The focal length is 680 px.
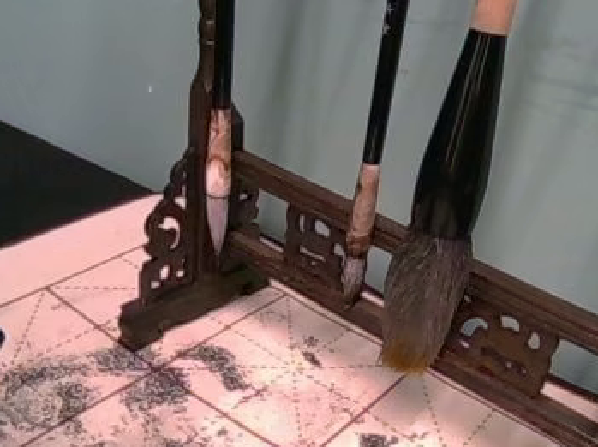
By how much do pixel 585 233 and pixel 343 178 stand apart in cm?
15.8

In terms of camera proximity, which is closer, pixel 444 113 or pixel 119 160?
pixel 444 113

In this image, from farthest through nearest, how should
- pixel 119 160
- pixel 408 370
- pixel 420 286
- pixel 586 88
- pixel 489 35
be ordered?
pixel 119 160
pixel 586 88
pixel 408 370
pixel 420 286
pixel 489 35

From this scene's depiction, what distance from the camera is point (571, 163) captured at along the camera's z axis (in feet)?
1.136

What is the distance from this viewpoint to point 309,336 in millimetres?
391

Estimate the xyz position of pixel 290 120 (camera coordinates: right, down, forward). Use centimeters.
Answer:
(-0.5, -6.7, 45.1)

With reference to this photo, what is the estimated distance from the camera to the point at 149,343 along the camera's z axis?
14.77 inches

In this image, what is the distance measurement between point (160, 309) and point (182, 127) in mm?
189

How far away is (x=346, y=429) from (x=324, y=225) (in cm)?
10.2

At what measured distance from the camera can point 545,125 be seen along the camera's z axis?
1.143 ft

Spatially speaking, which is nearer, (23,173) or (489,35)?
(489,35)

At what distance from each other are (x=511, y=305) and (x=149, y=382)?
188mm

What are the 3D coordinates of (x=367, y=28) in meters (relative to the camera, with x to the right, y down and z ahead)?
(0.040, -0.113, 0.394)

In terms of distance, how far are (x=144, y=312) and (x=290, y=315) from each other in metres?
0.086

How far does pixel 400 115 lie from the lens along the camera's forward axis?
400 millimetres

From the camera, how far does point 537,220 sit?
1.208ft

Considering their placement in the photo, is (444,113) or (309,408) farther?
(309,408)

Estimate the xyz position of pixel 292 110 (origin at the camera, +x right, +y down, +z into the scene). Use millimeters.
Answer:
(-3, -73, 448)

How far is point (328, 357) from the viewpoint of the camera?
37.5 centimetres

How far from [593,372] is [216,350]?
212 mm

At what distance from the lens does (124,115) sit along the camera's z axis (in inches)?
21.75

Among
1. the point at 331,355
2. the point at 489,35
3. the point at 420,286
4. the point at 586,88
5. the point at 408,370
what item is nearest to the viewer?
the point at 489,35

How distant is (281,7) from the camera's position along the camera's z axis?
425 mm
